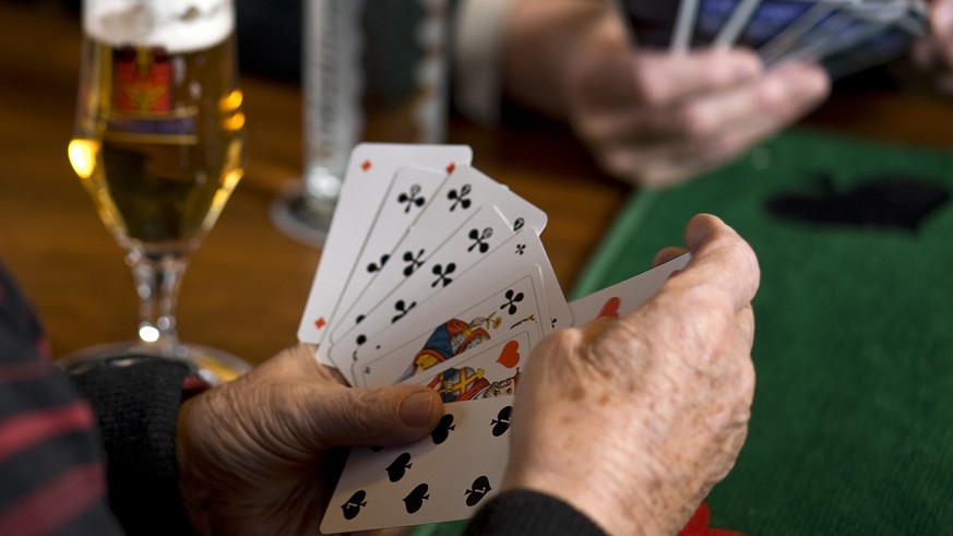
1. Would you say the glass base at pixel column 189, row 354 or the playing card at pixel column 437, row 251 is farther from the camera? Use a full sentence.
Measured from the camera, the farther of the glass base at pixel column 189, row 354 and the playing card at pixel column 437, row 251 is the glass base.
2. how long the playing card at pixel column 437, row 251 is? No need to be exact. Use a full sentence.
From one end to the other, the playing card at pixel column 437, row 251 is roughly 8 cm.
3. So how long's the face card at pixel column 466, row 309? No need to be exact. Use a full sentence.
Based on the photo, the length of the face card at pixel column 466, row 309 is estimated at 8 cm.
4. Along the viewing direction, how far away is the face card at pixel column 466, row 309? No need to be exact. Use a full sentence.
The distance from the camera to the face card at pixel column 466, row 309 comes out to 60 cm.
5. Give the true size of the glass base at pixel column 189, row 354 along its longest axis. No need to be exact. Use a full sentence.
The physical length of the glass base at pixel column 189, row 354 comes to roughly 8 cm.
